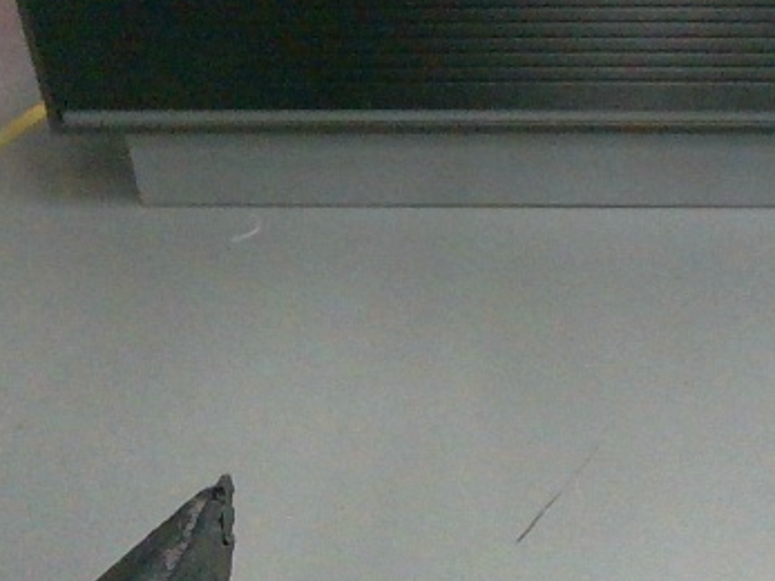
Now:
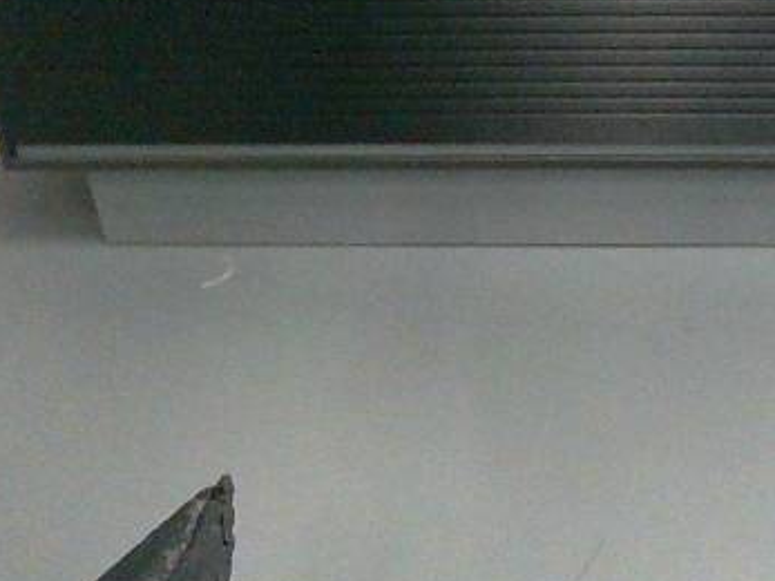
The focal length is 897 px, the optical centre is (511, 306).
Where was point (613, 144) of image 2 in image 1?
[609, 110]
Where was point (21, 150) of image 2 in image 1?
[67, 115]
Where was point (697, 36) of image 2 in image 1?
[686, 10]
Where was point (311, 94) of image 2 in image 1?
[333, 64]
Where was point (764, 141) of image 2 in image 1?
[748, 108]
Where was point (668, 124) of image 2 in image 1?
[660, 91]
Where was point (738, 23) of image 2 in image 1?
out of view
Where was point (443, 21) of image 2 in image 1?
out of view
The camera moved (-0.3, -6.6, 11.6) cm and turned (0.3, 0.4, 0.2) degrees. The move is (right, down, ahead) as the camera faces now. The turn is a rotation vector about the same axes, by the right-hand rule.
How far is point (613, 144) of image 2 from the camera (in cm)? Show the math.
In image 1: (609, 110)
Lens distortion: small
With the camera's turn undone = (609, 110) rotated by (-0.3, -0.4, -0.2) degrees = (602, 115)
Parallax in y = 115 − 144 = -29 px
Pixels from centre = 115 − 306 = -191 px
Depth = (focal length × move down − pixels from centre × move ahead) / parallax = (897 × (-6.6) − (-191) × 11.6) / (-29) = (-5920.2 − (-2215.6)) / (-29) = -3704.6 / (-29) = 127.7 cm
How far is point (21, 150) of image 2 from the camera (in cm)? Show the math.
In image 1: (67, 115)
Lens distortion: small
With the camera's turn undone = (67, 115) rotated by (-0.3, -0.4, -0.2) degrees = (59, 121)
Parallax in x = 59 − 21 = 38 px
Pixels from centre = 59 − 511 = -452 px
Depth = (focal length × move right − pixels from centre × move ahead) / parallax = (897 × (-0.3) − (-452) × 11.6) / 38 = (-269.1 − (-5243.2)) / 38 = 4974.1 / 38 = 130.9 cm
